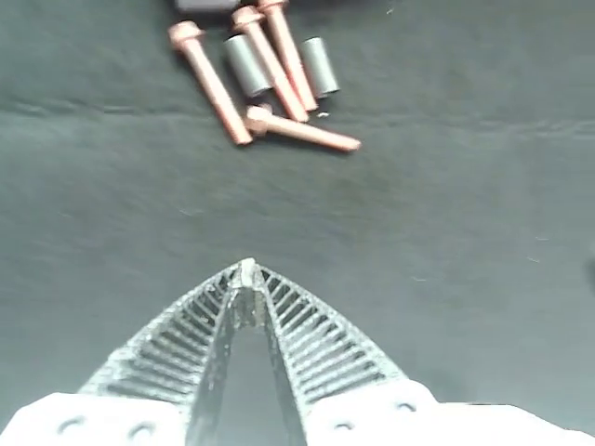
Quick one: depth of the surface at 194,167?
about 25.6 cm
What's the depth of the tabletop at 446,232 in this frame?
about 29.6 cm
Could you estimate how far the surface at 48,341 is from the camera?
about 23.0 cm
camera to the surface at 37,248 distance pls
about 23.2 cm
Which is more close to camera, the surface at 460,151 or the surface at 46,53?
the surface at 46,53
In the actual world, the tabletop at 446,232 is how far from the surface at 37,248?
about 25.6 cm
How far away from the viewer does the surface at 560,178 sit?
about 32.2 cm
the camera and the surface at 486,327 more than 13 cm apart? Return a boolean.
true
